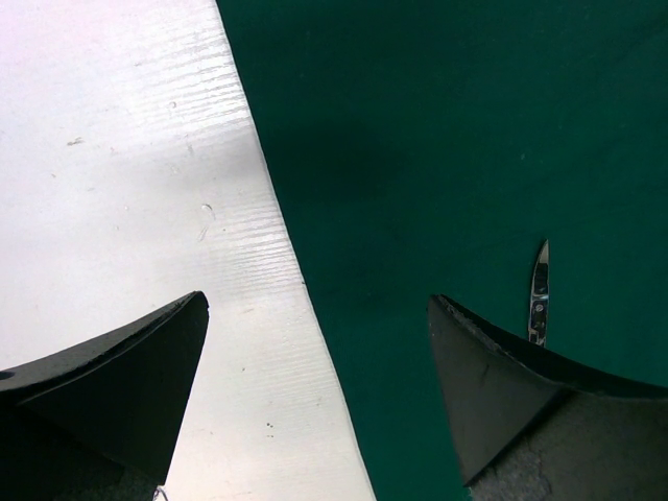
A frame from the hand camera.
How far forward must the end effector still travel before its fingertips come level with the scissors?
6.6 centimeters

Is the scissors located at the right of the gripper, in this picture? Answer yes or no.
yes

